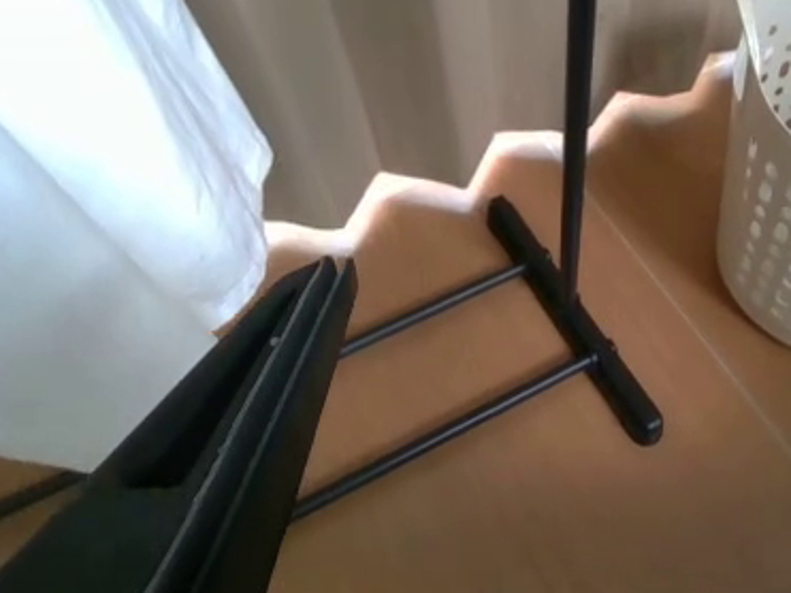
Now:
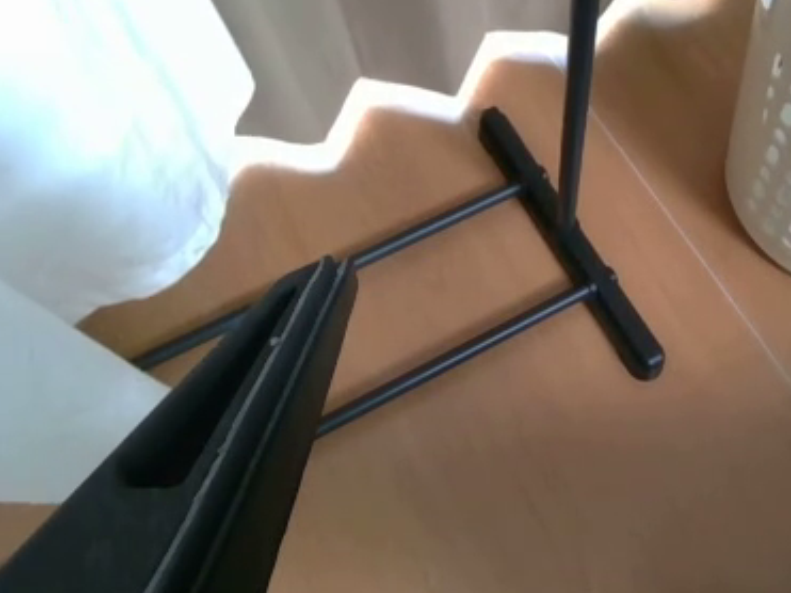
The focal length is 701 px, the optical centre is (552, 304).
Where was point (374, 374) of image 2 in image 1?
[385, 442]
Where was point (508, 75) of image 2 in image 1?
[515, 169]
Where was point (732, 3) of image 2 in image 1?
[715, 102]
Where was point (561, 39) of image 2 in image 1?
[561, 133]
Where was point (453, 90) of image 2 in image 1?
[464, 183]
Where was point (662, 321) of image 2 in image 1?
[660, 389]
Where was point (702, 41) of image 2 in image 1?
[690, 136]
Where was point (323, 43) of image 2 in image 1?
[346, 141]
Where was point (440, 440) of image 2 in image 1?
[448, 504]
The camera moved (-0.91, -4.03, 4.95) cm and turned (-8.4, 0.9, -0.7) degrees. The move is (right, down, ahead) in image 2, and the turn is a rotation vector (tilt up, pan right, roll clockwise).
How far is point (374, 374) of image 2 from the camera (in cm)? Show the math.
Same point in image 1: (385, 442)
Lens distortion: small
Without the rotation = (385, 442) rotated by (8.4, -0.9, 0.7) degrees = (375, 336)
Parallax in y = 336 - 374 = -38 px
Pixels from centre = 336 - 304 = 32 px
Depth = (focal length · move down - pixels from centre · move ahead) / parallax = (701 · (-4.03) - 32 · 4.95) / (-38) = (-2825.03 - 158.4) / (-38) = -2983.43 / (-38) = 78.5 cm
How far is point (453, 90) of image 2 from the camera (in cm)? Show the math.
Same point in image 1: (464, 183)
Lens distortion: small
Without the rotation = (464, 183) rotated by (8.4, -0.9, 0.7) degrees = (451, 72)
Parallax in y = 72 - 90 = -18 px
Pixels from centre = 72 - 304 = -232 px
Depth = (focal length · move down - pixels from centre · move ahead) / parallax = (701 · (-4.03) - (-232) · 4.95) / (-18) = (-2825.03 - (-1148.4)) / (-18) = -1676.63 / (-18) = 93.1 cm
